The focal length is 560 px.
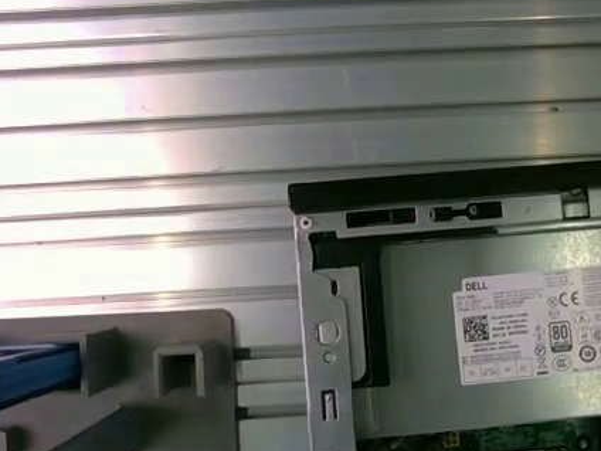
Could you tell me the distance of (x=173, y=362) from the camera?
1.143 ft

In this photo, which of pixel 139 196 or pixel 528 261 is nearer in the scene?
pixel 528 261

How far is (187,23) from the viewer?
403mm

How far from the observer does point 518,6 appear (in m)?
0.388

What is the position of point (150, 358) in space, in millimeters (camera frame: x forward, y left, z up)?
(378, 99, -88)

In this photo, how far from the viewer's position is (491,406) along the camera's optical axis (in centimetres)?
21.3

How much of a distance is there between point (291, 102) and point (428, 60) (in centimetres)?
10.0

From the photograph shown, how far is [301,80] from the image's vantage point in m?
0.394

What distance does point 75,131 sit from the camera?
401 mm

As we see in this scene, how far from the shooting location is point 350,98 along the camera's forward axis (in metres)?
0.390

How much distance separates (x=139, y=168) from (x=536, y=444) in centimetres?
32.2

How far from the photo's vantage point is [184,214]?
39.1 cm

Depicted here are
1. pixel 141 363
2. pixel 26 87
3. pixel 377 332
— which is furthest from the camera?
pixel 26 87

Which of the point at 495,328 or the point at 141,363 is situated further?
the point at 141,363

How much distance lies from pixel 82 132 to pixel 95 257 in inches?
3.39

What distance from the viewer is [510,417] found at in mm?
212

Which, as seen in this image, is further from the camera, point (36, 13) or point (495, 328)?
point (36, 13)

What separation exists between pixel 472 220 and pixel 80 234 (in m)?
0.283

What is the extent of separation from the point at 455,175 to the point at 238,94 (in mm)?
221

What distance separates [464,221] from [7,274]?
0.321 meters

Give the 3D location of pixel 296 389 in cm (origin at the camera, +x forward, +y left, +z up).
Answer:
(37.4, 0.2, -11.0)

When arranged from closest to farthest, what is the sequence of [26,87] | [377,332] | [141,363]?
[377,332] → [141,363] → [26,87]

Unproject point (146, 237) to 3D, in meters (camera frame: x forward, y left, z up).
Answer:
(0.391, 0.104, -0.009)
